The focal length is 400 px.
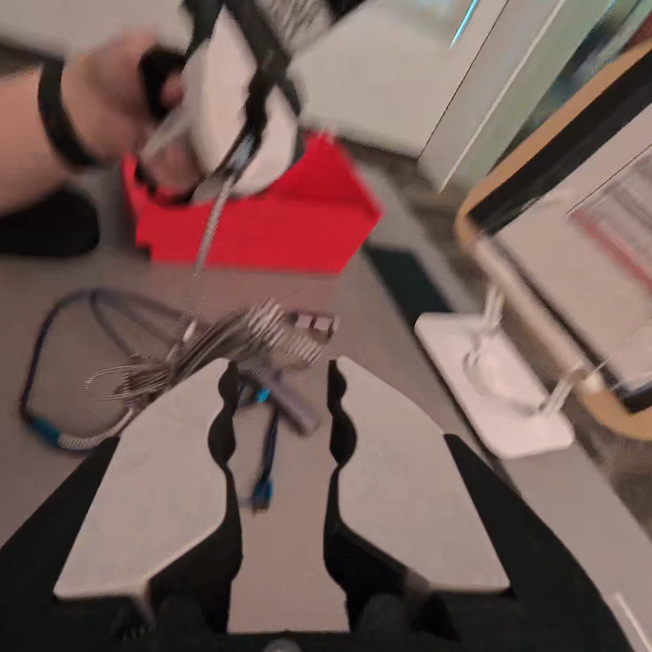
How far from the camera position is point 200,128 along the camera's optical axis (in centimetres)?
18.2

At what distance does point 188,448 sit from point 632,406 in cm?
41.0

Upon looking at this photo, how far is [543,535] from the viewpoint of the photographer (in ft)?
0.230

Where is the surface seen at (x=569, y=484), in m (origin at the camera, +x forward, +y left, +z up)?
(0.488, -0.288, -0.198)

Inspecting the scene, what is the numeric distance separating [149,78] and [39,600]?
0.841ft

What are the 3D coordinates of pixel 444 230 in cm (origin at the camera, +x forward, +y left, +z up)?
(295.5, -77.0, 59.7)

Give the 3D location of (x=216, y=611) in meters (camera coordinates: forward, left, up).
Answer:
(0.241, 0.077, -0.199)

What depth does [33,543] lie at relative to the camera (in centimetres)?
5.9

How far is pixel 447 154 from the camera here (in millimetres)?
3518

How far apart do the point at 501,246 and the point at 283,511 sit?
14.74 inches

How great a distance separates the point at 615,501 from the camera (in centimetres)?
50.1

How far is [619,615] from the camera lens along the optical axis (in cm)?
38.1

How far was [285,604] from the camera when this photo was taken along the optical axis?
10.46 inches

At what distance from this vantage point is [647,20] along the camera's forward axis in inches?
131.75

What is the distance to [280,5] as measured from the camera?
0.879 ft
